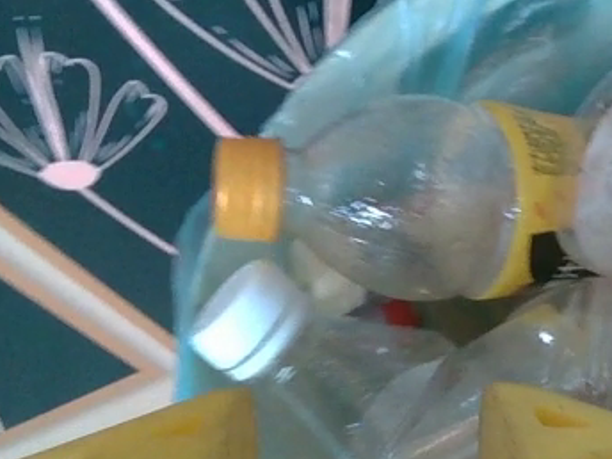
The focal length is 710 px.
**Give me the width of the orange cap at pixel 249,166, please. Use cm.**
2.0

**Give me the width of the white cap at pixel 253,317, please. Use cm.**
3.0

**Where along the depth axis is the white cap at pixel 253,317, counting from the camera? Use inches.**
7.5

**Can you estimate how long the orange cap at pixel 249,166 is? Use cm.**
3.0

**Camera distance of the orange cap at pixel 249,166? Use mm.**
200

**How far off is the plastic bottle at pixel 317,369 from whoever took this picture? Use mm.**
192

